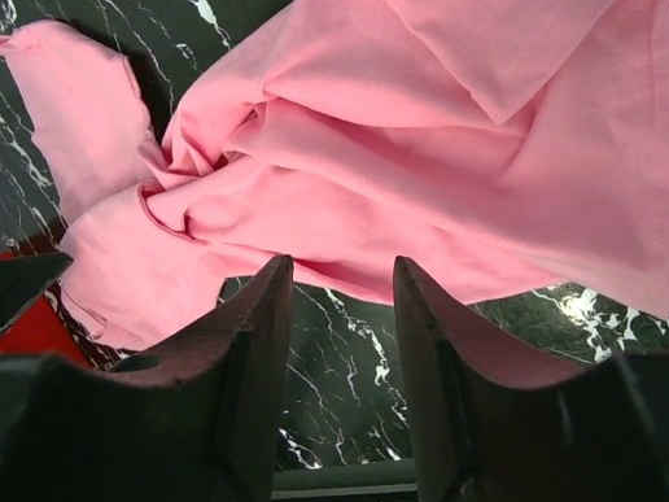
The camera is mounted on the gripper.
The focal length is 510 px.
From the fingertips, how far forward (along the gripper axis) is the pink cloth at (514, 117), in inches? About 4.0 inches along the axis.
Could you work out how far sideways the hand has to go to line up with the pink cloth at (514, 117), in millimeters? 81 millimeters right.
